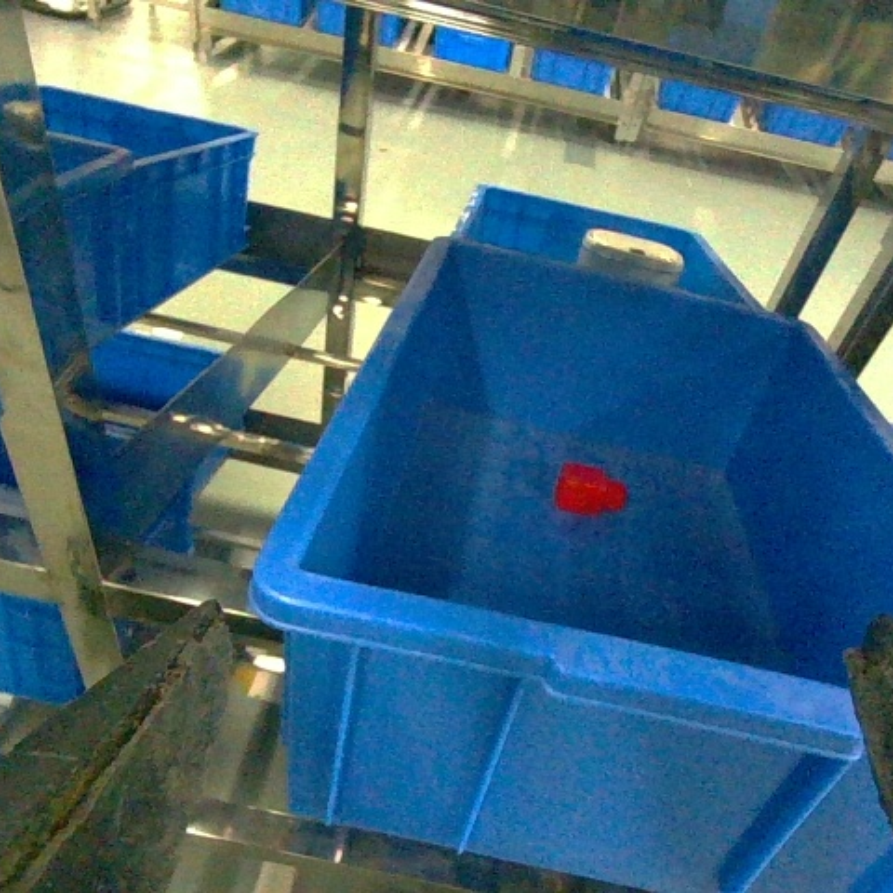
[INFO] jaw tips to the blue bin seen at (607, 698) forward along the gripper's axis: 11.1 cm.
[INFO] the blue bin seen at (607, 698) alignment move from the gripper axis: 3.7 cm right, then 13.7 cm down.
